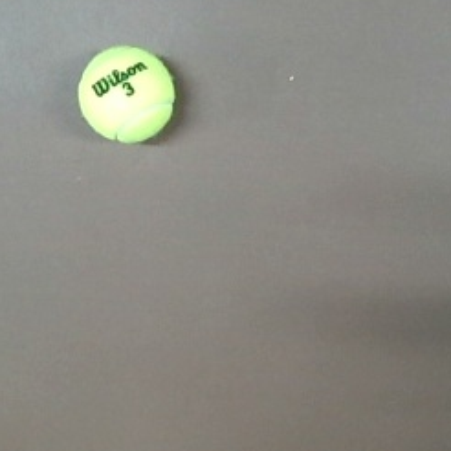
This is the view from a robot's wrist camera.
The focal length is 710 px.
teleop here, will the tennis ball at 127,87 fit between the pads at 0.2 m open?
yes
